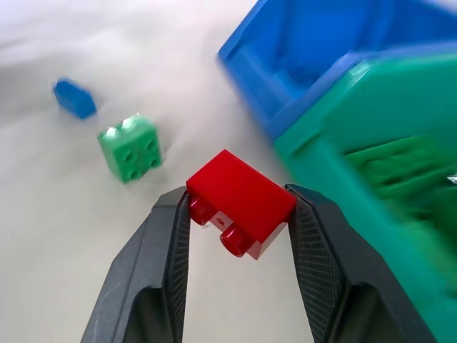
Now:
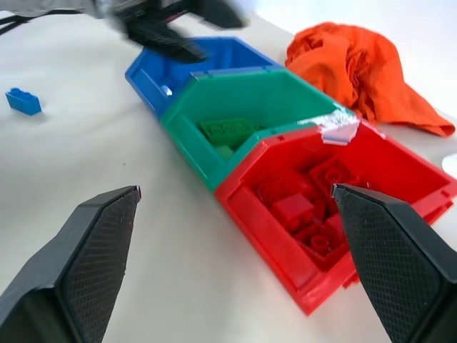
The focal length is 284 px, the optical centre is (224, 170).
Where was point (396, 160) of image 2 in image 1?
out of view
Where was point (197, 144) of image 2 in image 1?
[358, 217]
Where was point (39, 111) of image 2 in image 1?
[93, 113]
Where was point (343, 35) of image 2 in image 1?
out of view
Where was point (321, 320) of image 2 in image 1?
out of view
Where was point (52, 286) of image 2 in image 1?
on the gripper
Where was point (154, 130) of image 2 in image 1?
[257, 152]
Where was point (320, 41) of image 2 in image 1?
out of view
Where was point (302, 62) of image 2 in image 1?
out of view
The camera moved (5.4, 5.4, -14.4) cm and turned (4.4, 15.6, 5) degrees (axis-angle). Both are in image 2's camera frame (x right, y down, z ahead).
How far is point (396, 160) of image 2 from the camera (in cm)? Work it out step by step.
In image 1: out of view, so can't triangulate
Depth by eye ≈ 28.2 cm
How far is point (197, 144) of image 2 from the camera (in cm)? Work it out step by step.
In image 1: (358, 217)
Lens distortion: small
Without the rotation = (358, 217) rotated by (-4.4, -15.6, -5) degrees = (278, 227)
Shift in y = 227 − 144 = 83 px
Pixels from centre = 227 − 170 = 57 px
Depth = (focal length × move down − pixels from centre × move ahead) ÷ shift = (284 × 5.4 − 57 × (-14.4)) ÷ 83 = (1533.6 − (-820.8)) ÷ 83 = 2354.4 ÷ 83 = 28.4 cm
